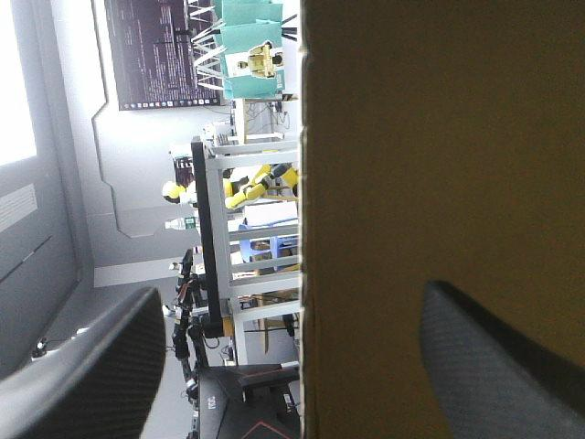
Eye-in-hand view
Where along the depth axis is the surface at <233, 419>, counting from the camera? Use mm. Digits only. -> 1711
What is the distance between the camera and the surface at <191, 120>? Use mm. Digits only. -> 5074
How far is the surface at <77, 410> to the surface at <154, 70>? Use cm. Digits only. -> 520.4
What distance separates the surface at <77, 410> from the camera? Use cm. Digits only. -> 7.4
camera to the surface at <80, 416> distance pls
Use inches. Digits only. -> 3.0
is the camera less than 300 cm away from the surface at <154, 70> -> No
